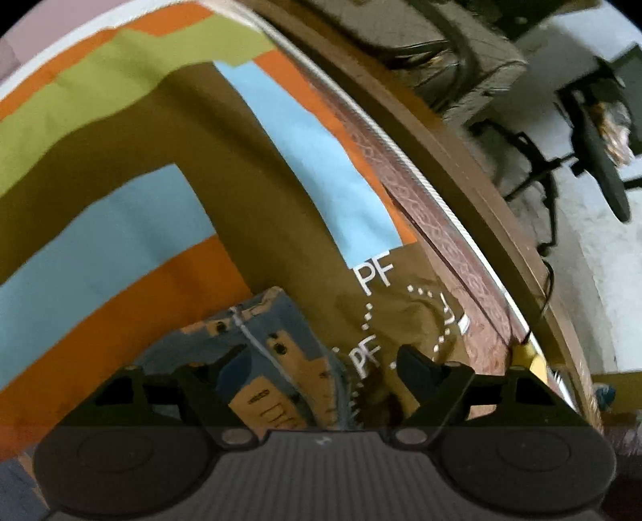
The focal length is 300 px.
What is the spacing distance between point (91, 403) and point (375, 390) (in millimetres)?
197

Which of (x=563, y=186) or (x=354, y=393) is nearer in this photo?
(x=354, y=393)

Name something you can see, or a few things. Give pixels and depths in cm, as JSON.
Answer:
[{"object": "patterned bedsheet", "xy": [120, 224], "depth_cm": 15.5}]

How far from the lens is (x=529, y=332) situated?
343 millimetres

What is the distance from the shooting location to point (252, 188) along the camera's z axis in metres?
0.193

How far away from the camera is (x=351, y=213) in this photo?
0.696 ft

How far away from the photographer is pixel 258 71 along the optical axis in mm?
181

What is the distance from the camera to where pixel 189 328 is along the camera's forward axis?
0.169 metres

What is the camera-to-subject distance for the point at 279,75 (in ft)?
0.621

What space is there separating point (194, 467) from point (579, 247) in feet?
8.269

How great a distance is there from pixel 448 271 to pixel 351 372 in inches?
6.54

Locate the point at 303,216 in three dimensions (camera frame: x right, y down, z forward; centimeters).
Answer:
(-1.4, -4.3, 20.9)

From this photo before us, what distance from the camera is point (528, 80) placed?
3.245 ft

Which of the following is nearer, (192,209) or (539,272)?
(192,209)

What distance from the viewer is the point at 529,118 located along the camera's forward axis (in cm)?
117.3

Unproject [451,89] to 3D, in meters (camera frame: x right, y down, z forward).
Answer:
(0.157, -0.231, 0.291)

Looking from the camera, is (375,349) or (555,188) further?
(555,188)

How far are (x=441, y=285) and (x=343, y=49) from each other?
0.265 m
